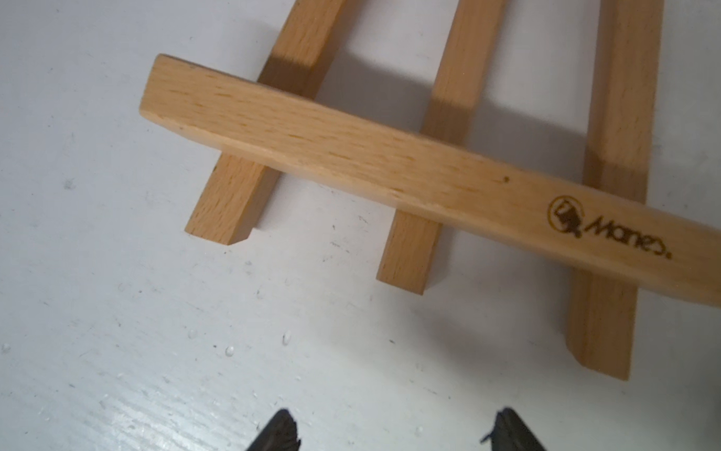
Prompt: camera to the surface at (706, 403) distance pls
Reply in plain English.
Response: About 129 mm.

Prompt: what is distance of the surface at (505, 180) to the camera
Reply in plain English.
Response: About 101 mm from the camera.

Prompt: the depth at the surface at (550, 117)? Reply in plain English.
Response: It's roughly 147 mm from the lens.

Prompt: how far away is the surface at (681, 190) from the camera in this shot
Reply in plain English.
Response: It's 138 mm away.

Prompt: Which sits closer to the camera, the surface at (411, 192) or the surface at (218, 153), in this frame? Reply in plain English.
Response: The surface at (411, 192) is in front.

Prompt: Find the depth of the surface at (354, 379). Reply in plain English.
Response: It's about 148 mm away.

